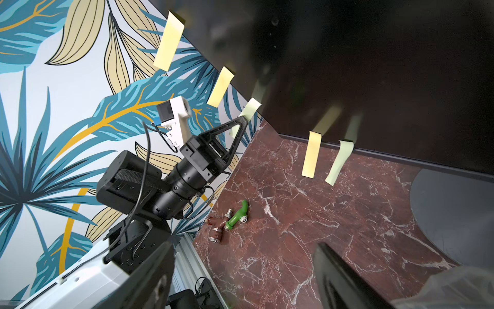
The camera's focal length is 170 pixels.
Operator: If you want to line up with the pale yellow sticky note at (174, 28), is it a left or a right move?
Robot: left
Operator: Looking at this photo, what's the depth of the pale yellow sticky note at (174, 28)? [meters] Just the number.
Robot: 0.210
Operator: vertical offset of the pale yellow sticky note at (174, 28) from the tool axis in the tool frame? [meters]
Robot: up 0.119
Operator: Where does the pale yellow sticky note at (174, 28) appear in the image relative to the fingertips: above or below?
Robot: above
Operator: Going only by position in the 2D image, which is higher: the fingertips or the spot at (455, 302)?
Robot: the fingertips
